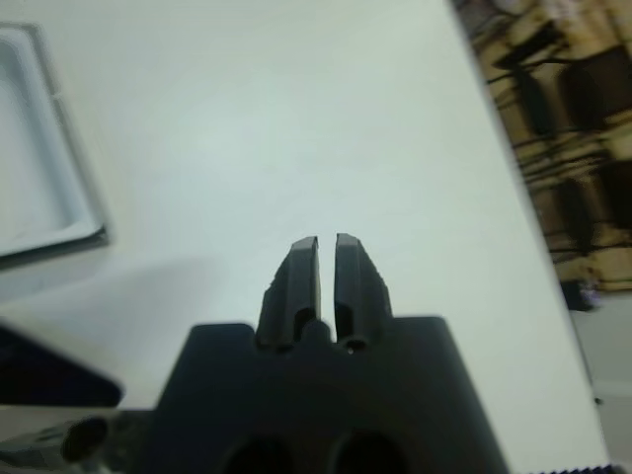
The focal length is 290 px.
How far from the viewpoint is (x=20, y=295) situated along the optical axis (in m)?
0.121

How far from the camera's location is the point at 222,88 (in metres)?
0.203

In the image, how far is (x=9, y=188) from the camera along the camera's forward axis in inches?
4.90

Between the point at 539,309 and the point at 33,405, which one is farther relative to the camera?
the point at 539,309

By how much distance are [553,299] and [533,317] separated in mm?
94

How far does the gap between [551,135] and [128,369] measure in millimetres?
2525

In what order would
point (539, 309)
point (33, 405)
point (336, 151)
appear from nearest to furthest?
point (33, 405) → point (336, 151) → point (539, 309)

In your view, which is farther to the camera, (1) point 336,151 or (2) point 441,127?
(2) point 441,127

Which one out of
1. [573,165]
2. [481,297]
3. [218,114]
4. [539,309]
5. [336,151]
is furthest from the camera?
[573,165]

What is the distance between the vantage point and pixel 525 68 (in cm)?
185.2

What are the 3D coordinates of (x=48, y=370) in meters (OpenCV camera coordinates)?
(-0.114, 0.048, 0.117)

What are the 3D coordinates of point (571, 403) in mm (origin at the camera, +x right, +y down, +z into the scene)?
(357, 218, 417)

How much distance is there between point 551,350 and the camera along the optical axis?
0.415m

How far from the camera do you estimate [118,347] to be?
5.41 inches

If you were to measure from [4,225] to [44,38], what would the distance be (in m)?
0.106

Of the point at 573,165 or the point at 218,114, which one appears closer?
the point at 218,114

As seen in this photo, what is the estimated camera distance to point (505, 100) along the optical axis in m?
2.061

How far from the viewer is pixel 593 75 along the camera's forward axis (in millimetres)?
1765

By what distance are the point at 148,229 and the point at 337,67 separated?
235 millimetres

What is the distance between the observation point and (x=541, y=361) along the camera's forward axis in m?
0.387

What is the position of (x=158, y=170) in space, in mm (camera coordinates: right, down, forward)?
(-95, -47, 166)

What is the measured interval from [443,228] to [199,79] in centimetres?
26.5

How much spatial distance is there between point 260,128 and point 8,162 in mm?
138
